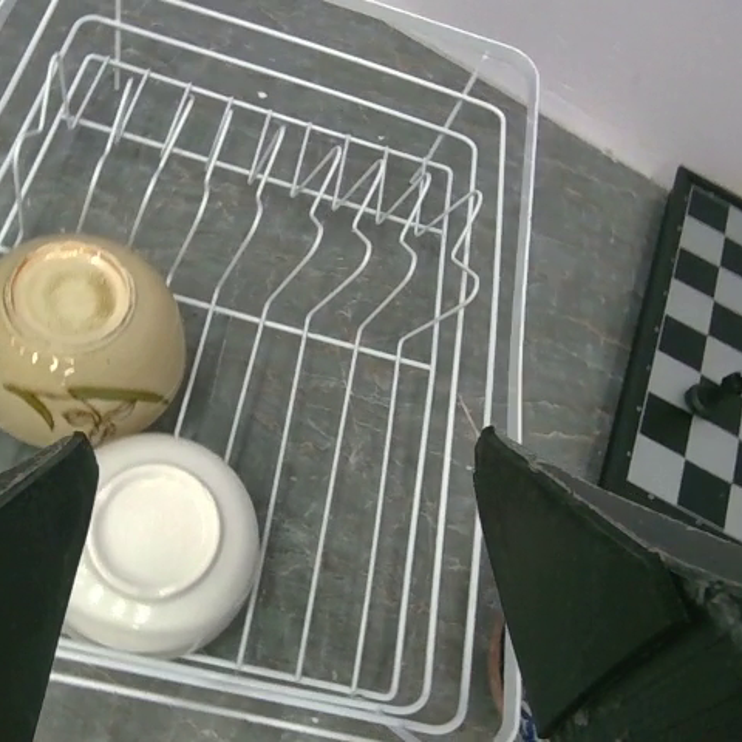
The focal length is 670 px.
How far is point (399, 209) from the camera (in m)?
0.50
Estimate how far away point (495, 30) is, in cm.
57.1
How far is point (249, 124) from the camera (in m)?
0.50
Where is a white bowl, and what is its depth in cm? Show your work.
Pixel: (169, 563)
Edge pixels: (150, 654), (189, 441)
Apparent size = sqrt((189 - 150)^2 + (654 - 441)^2) = 217 px
Real size ≈ 9.5 cm
Depth = focal length * real size / apparent size = 670 * 9.5 / 217 = 29.3 cm
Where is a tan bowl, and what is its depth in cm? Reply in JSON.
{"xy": [73, 333], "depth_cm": 30.8}
